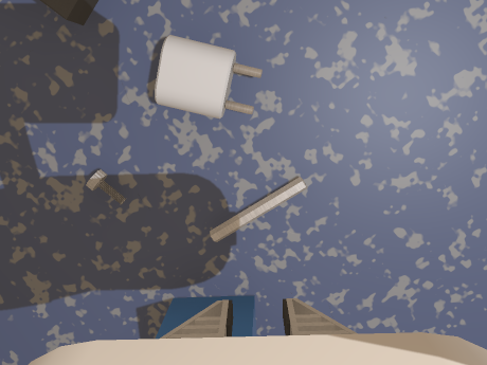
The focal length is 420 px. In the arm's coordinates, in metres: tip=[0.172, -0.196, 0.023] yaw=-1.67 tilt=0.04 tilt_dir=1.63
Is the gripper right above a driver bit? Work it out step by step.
Driver bit: at (258, 210)
Spot straight below the gripper: (261, 212)
Gap right in the picture ≈ -0.001 m
Gap up in the picture ≈ 0.001 m
Picture right, in the arm's axes = (cos(yaw), sin(yaw)) = (cos(-1.67), sin(-1.67)) = (-0.099, -0.995)
Picture up, in the arm's axes = (-sin(yaw), cos(yaw)) = (0.995, -0.099)
Move = gap right · picture right + gap up · picture up = -0.001 · (-0.099, -0.995) + 0.001 · (0.995, -0.099) = (0.001, 0.001) m
New position = tip + move = (0.172, -0.196) + (0.001, 0.001) = (0.173, -0.195) m
Length of the move = √(0.001² + 0.001²) = 0.001 m
Lined up (within 0.02 m)? 0.001 < 0.02, so yes
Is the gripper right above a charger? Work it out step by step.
Charger: at (198, 77)
Spot straight below the gripper: (261, 212)
Gap right in the picture ≈ -0.028 m
Gap up in the picture ≈ 0.074 m
Picture right, in the arm's axes = (cos(yaw), sin(yaw)) = (cos(-1.67), sin(-1.67)) = (-0.099, -0.995)
Picture up, in the arm's axes = (-sin(yaw), cos(yaw)) = (0.995, -0.099)
Move = gap right · picture right + gap up · picture up = -0.028 · (-0.099, -0.995) + 0.074 · (0.995, -0.099) = (0.076, 0.021) m
New position = tip + move = (0.172, -0.196) + (0.076, 0.021) = (0.248, -0.175) m
Length of the move = √(0.076² + 0.021²) = 0.079 m
Lined up (within 0.02 m)? 0.079 ≥ 0.02, so no
